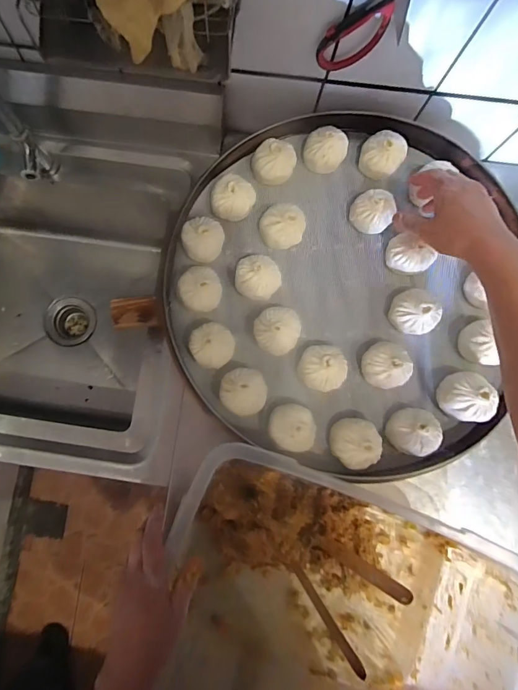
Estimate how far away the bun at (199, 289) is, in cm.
51.5
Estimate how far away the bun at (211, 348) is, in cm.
50.5
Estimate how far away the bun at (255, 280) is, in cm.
51.6
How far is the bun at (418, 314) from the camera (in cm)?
50.4
